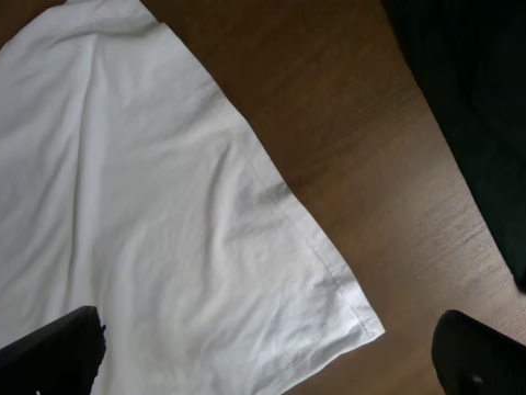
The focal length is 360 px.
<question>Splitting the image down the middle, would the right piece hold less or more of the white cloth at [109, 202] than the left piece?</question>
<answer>less</answer>
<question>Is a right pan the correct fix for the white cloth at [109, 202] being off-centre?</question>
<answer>no</answer>
